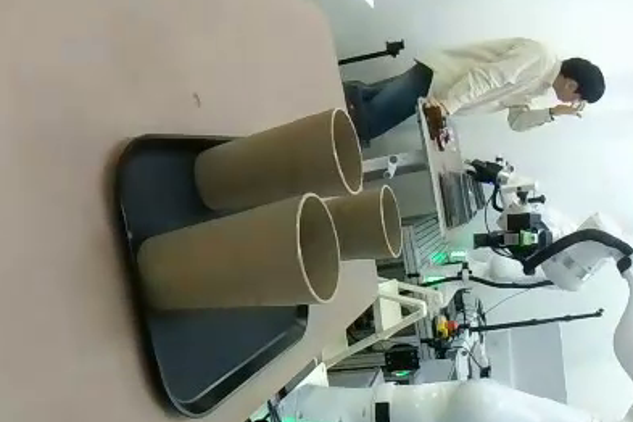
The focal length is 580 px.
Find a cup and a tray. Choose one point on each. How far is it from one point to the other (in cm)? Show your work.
Cup: at (298, 157), depth ≈ 51.6 cm
Tray: at (202, 353), depth ≈ 55.7 cm
Offset in the image plane ≈ 20.4 cm
Depth offset = 55.7 - 51.6 = 4.1 cm
Distance = √(offset in the image plane² + depth offset²) = √(20.4² + 4.1²) = 20.8 cm
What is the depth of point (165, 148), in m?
0.520
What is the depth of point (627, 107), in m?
2.676
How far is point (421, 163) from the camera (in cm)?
221.0
